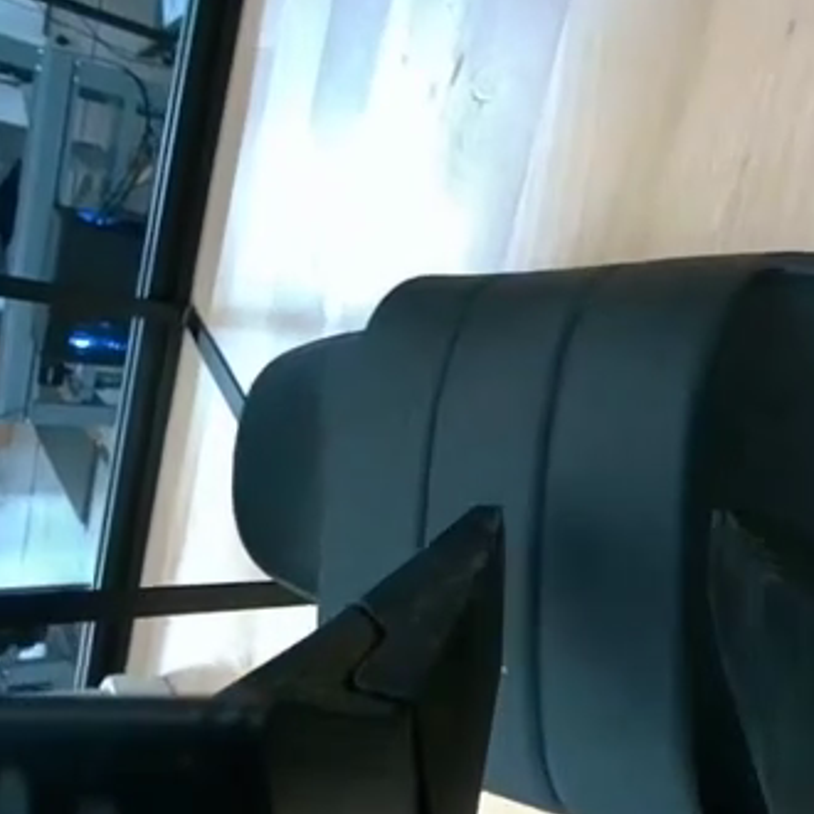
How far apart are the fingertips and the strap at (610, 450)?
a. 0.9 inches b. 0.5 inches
b
